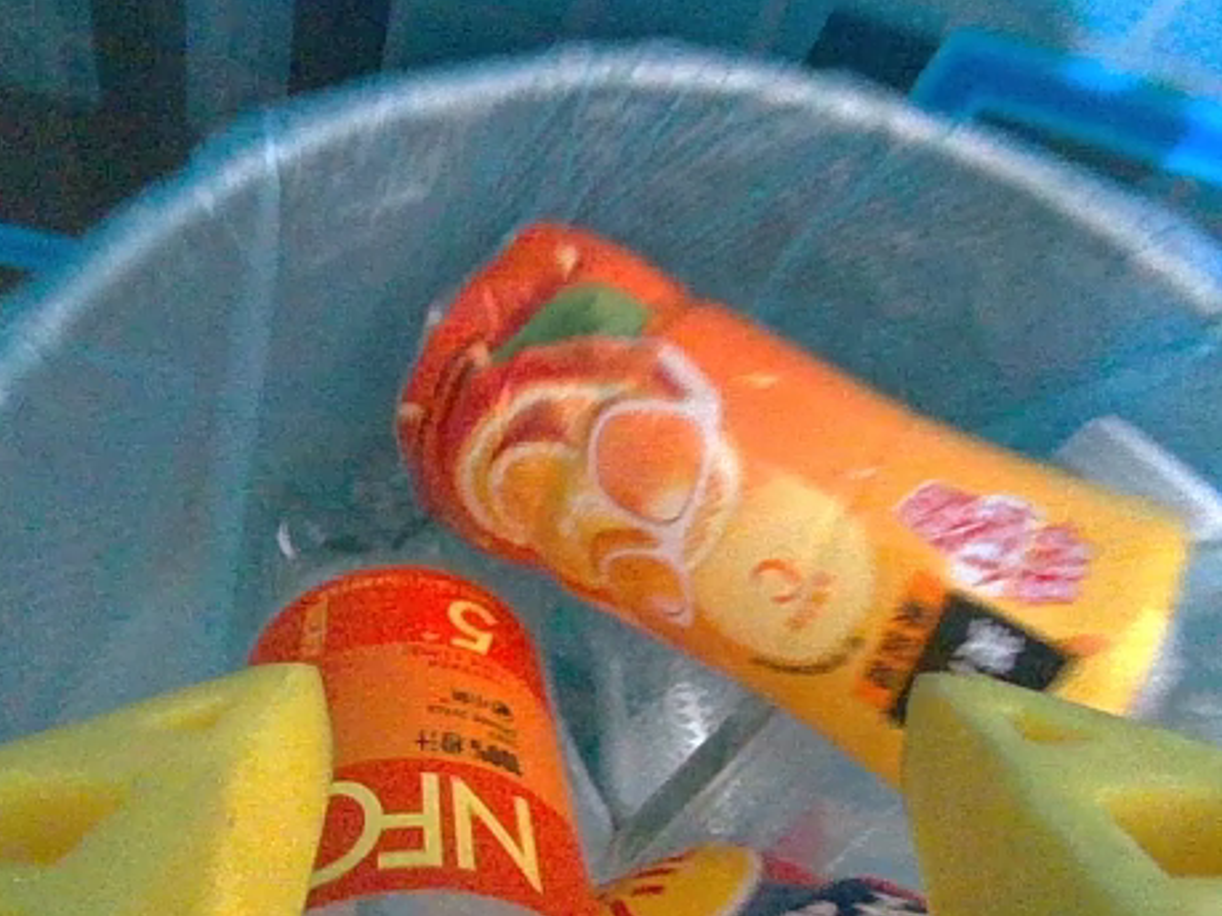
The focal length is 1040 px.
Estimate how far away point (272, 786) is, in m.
0.080
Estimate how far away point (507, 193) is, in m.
0.188
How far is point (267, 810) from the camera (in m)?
0.079
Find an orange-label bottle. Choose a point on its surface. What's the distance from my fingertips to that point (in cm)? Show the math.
Where the fingertips would meet: pixel (612, 725), depth ≈ 9.3 cm
Orange-label bottle: pixel (760, 507), depth ≈ 16.0 cm
Ahead = object depth - fingertip depth = 16.0 - 9.3 = 6.7 cm
Right of the fingertips ≈ 2.4 cm
Down from the fingertips ≈ -0.9 cm
Total distance = √(ahead² + right² + down²) = √(6.7² + 2.4² + (-0.9)²) = 7.2 cm
